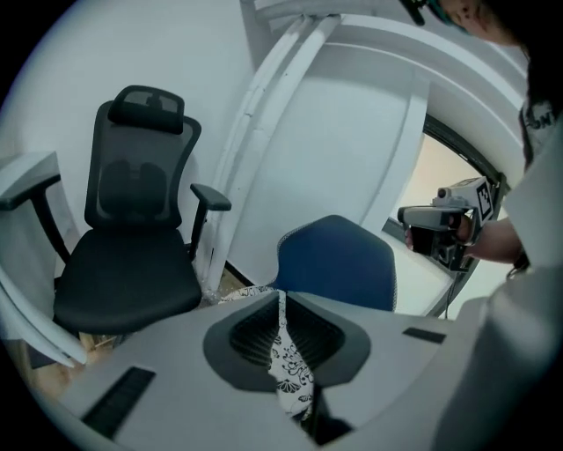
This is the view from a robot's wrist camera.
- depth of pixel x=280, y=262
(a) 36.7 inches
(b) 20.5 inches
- b
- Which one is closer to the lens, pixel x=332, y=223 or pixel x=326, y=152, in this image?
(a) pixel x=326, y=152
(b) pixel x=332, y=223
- b
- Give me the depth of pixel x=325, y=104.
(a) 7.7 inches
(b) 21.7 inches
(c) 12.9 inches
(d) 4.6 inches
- b
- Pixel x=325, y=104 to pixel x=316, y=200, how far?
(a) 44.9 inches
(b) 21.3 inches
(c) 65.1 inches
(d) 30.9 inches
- b
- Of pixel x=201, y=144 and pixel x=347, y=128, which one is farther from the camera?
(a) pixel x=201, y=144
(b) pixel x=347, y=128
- a
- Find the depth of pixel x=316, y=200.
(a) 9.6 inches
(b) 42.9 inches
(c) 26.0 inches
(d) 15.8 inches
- c
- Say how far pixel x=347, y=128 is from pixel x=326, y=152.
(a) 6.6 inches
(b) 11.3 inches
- a
